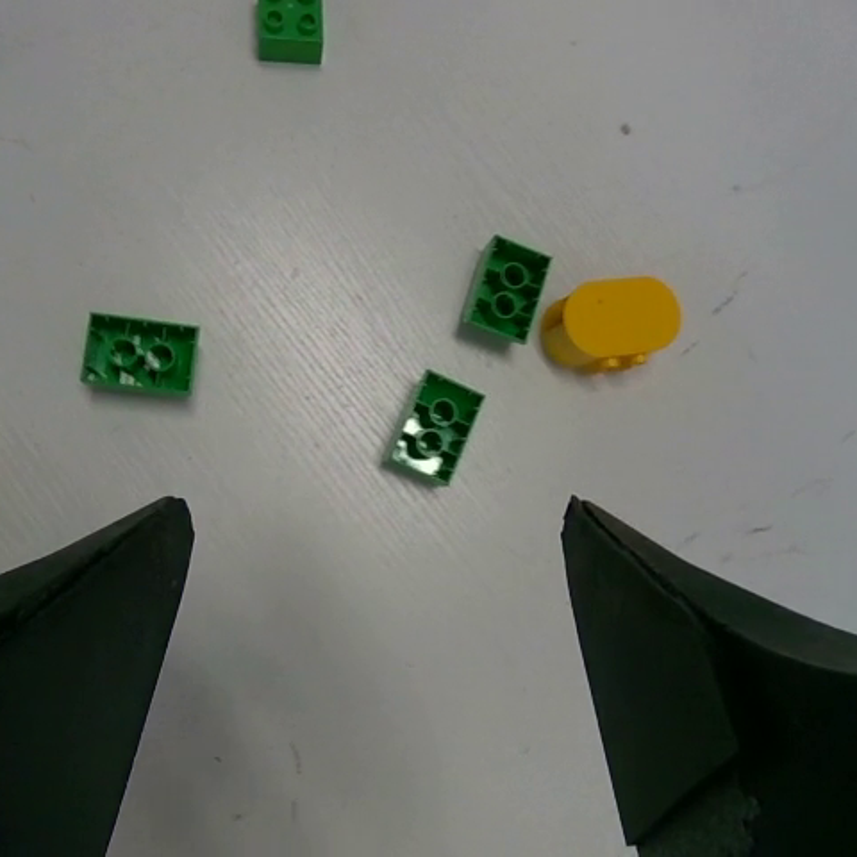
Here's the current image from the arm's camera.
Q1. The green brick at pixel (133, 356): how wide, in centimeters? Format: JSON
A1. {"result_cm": 3.3}

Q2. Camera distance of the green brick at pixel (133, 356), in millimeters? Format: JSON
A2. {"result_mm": 320}

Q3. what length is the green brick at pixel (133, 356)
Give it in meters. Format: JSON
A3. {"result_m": 0.048}

